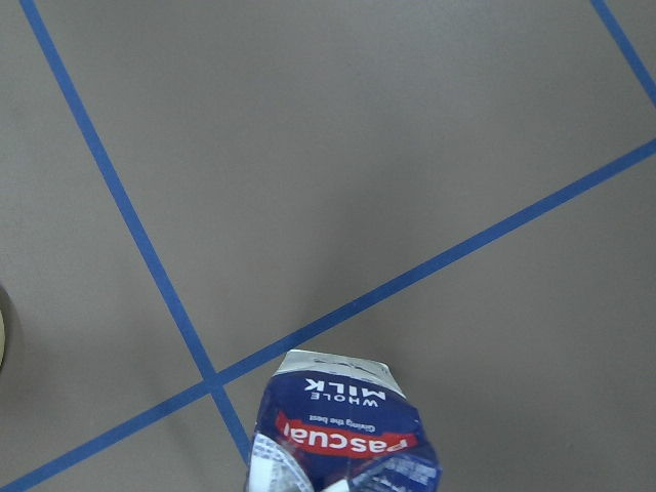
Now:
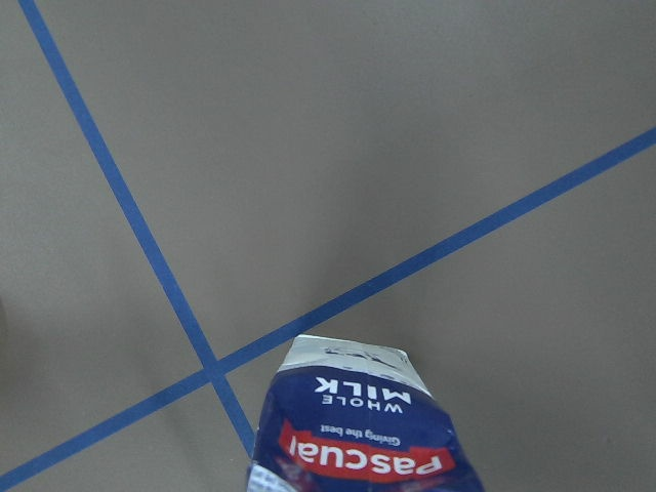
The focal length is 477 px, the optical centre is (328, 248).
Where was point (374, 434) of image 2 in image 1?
[354, 422]
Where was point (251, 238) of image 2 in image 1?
[248, 261]
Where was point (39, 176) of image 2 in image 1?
[56, 205]
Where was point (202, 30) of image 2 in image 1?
[206, 76]
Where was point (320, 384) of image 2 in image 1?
[309, 384]
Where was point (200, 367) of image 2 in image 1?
[200, 379]
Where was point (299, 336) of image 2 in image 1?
[291, 351]
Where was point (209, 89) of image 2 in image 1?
[212, 128]
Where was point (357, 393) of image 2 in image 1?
[340, 391]
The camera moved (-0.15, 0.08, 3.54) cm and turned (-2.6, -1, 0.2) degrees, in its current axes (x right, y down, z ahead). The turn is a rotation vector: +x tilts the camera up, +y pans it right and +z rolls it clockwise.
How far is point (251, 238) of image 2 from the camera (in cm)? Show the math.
Same point in image 1: (248, 261)
Lens distortion: small
Corrected for the turn = (248, 261) rotated by (2.6, 1, -0.2) degrees = (257, 240)
Parallax in x = 257 − 251 = 6 px, too small to triangulate
Depth ≈ 31.4 cm
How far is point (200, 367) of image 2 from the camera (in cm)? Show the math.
Same point in image 1: (200, 379)
Lens distortion: small
Corrected for the turn = (200, 379) rotated by (2.6, 1, -0.2) degrees = (211, 356)
Parallax in x = 211 − 200 = 11 px
Pixels from centre = 211 − 328 = -117 px
Depth = (focal length × move right − pixels from centre × move ahead) ÷ parallax = (477 × (-0.15) − (-117) × 3.54) ÷ 11 = (-71.55 − (-414.18)) ÷ 11 = 342.63 ÷ 11 = 31.1 cm
